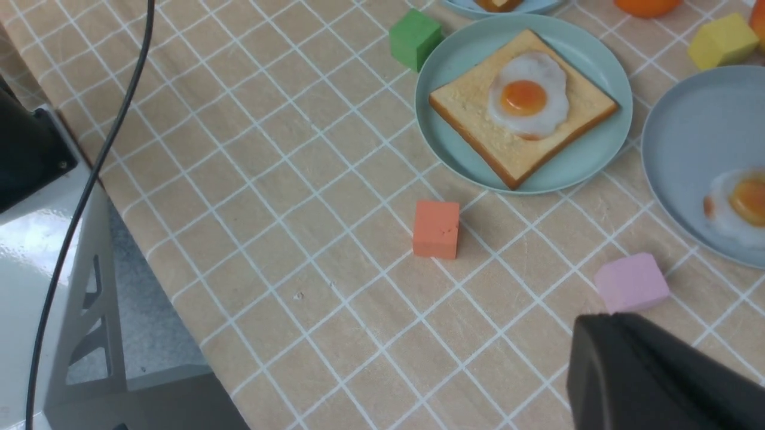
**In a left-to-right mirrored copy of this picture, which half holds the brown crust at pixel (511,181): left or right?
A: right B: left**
B: left

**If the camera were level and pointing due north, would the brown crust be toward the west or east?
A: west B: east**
B: east

